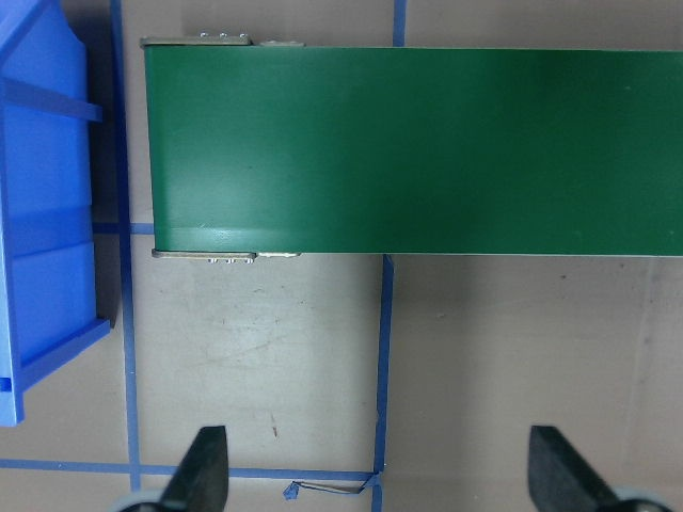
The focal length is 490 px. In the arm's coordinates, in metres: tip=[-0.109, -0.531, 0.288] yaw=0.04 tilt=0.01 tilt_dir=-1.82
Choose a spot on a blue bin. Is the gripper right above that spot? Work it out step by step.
Blue bin: pixel (50, 324)
Where the gripper would land: (360, 282)
Offset right in the image ≈ -0.242 m
Offset up in the image ≈ -0.014 m
Image right, in the arm's axes = (cos(yaw), sin(yaw)) = (cos(0.04), sin(0.04)) = (0.999, 0.040)
Image up, in the arm's axes = (-sin(yaw), cos(yaw)) = (-0.040, 0.999)
Move = offset right * image right + offset up * image up = -0.242 * (0.999, 0.040) + (-0.014) * (-0.040, 0.999) = (-0.241, -0.024) m
New position = tip + move = (-0.109, -0.531) + (-0.241, -0.024) = (-0.350, -0.555) m
Distance to move = sqrt((-0.241)^2 + (-0.024)^2) = 0.242 m
Lined up (within 0.02 m)? 0.242 >= 0.02, so no
